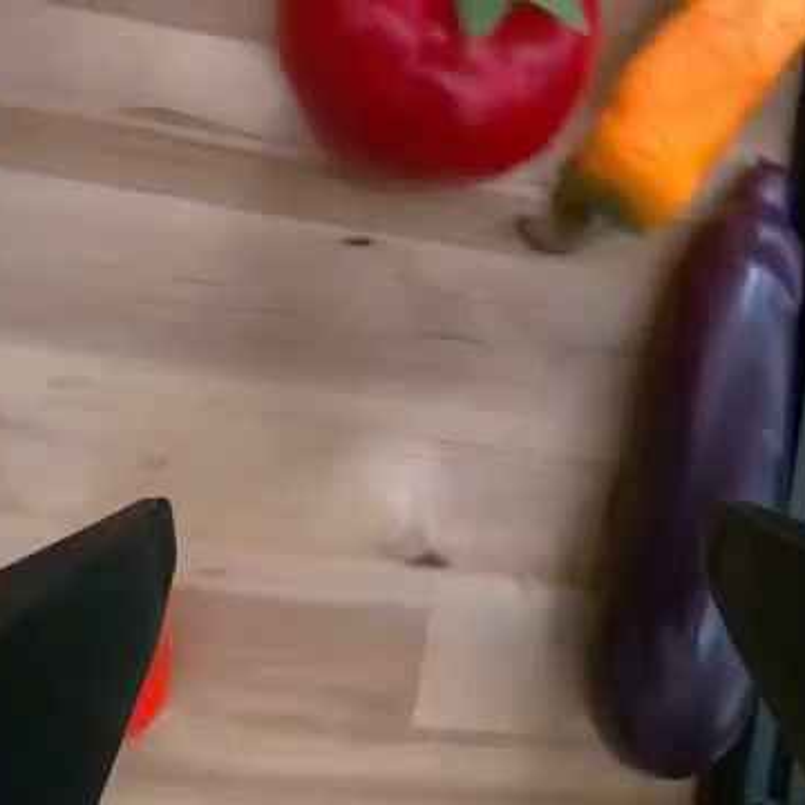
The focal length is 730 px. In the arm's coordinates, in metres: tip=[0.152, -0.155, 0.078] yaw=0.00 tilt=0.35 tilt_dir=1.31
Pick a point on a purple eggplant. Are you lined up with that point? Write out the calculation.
Purple eggplant: at (674, 696)
Spot straight below the gripper: (392, 463)
Error right in the image ≈ 0.068 m
Error up in the image ≈ -0.057 m
Image right, in the arm's axes = (cos(yaw), sin(yaw)) = (cos(0.00), sin(0.00)) = (1.000, 0.000)
Image up, in the arm's axes = (-sin(yaw), cos(yaw)) = (0.000, 1.000)
Move = error right × image right + error up × image up = 0.068 × (1.000, 0.000) + (-0.057) × (0.000, 1.000) = (0.068, -0.057) m
Goal = tip + move = (0.152, -0.155) + (0.068, -0.057) = (0.220, -0.212) m
Distance to move = √(0.068² + (-0.057)²) = 0.089 m
Lined up (within 0.02 m)? 0.089 ≥ 0.02, so no
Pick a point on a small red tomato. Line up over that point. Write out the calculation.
Small red tomato: at (437, 99)
Spot straight below the gripper: (392, 463)
Error right in the image ≈ 0.004 m
Error up in the image ≈ 0.079 m
Image right, in the arm's axes = (cos(yaw), sin(yaw)) = (cos(0.00), sin(0.00)) = (1.000, 0.000)
Image up, in the arm's axes = (-sin(yaw), cos(yaw)) = (0.000, 1.000)
Move = error right × image right + error up × image up = 0.004 × (1.000, 0.000) + 0.079 × (0.000, 1.000) = (0.004, 0.079) m
Goal = tip + move = (0.152, -0.155) + (0.004, 0.079) = (0.156, -0.076) m
Distance to move = √(0.004² + 0.079²) = 0.079 m
Lined up before moving (within 0.02 m)? 0.079 ≥ 0.02, so no
